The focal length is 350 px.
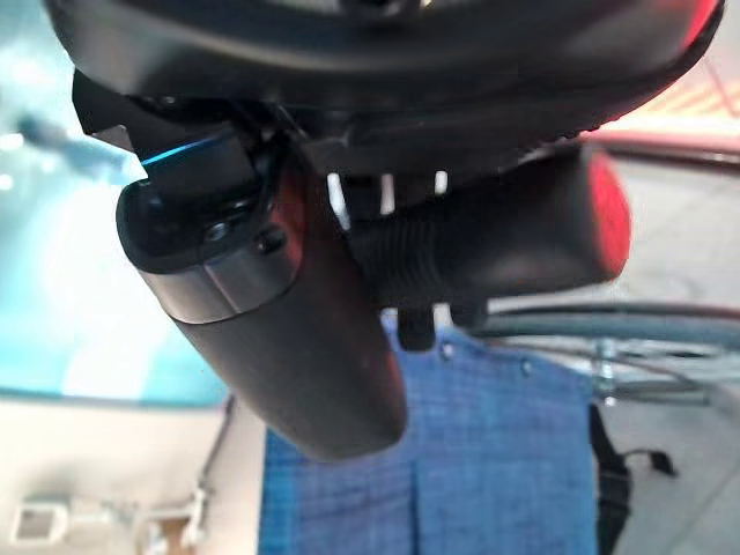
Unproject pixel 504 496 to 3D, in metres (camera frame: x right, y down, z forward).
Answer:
(0.114, 0.174, 0.290)

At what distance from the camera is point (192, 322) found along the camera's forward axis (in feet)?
0.204

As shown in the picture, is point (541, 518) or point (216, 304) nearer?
point (216, 304)

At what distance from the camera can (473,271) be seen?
7.3 cm

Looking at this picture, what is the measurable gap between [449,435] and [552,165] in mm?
249

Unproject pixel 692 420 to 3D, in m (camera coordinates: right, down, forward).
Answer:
(0.552, 0.227, 0.587)

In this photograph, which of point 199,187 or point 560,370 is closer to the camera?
point 199,187

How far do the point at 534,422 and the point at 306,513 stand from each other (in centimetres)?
24.7

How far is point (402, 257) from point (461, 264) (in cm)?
1.4

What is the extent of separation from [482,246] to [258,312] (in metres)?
0.046

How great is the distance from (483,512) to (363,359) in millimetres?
267

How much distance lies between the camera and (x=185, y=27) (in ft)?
0.131

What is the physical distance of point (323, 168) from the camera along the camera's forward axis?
6.8cm

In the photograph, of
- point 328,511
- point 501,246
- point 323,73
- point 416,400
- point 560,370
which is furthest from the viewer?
point 560,370

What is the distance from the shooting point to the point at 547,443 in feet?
1.129

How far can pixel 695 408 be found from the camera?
0.587 metres

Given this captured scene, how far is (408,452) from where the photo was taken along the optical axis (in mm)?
244

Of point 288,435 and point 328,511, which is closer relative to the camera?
point 288,435

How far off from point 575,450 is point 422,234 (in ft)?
1.320

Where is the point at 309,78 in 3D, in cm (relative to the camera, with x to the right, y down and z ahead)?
(-0.8, -2.7, 4.6)

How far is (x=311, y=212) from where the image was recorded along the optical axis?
0.064m

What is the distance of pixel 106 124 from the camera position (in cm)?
5.3

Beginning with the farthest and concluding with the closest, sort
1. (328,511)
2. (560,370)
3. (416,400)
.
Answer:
(560,370), (416,400), (328,511)
